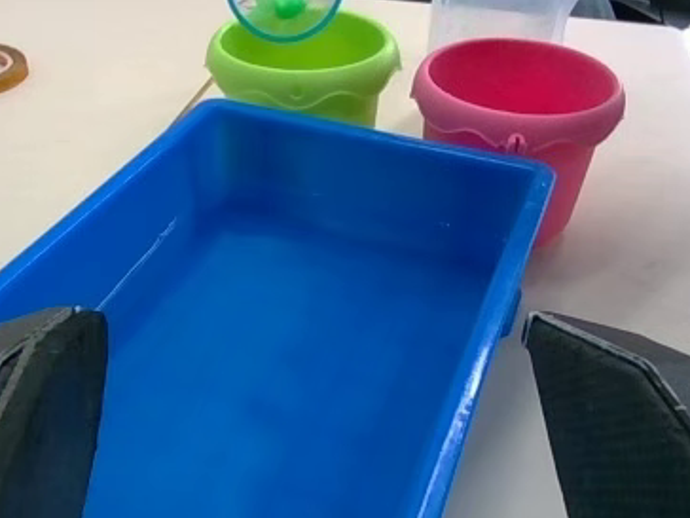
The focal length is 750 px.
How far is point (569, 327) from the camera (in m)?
0.090
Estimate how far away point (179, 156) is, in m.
0.356
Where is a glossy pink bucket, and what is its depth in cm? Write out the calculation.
Pixel: (522, 97)
Endpoints: (455, 44), (587, 169)
Size in the image = sqrt((587 - 455)^2 + (169 - 44)^2) = 182 px
Actual size ≈ 9.8 cm
Depth = focal length * actual size / size in the image = 750 * 9.8 / 182 = 40.4 cm
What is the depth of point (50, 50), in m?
0.641
